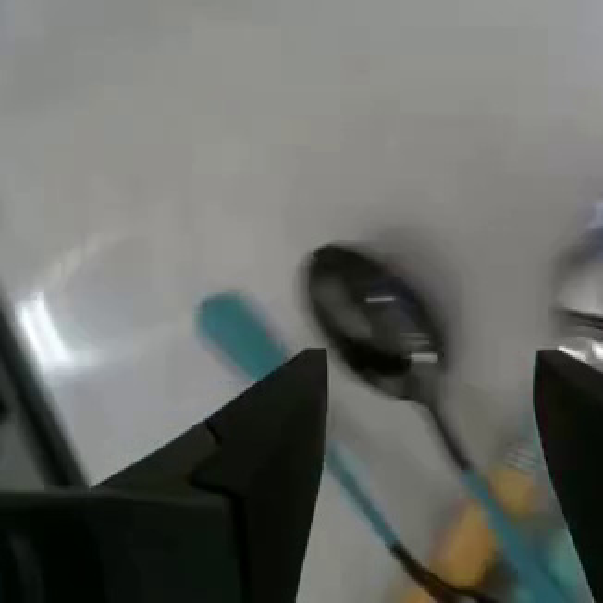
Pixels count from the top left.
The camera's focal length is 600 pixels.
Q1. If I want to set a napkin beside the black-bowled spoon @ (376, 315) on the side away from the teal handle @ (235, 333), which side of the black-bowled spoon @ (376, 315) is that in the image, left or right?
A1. right

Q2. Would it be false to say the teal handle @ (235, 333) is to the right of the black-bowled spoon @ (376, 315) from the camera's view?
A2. yes

